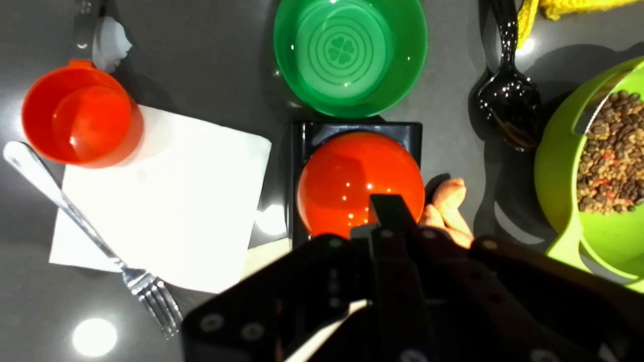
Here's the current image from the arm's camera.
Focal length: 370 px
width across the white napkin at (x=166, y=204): 0.163 m
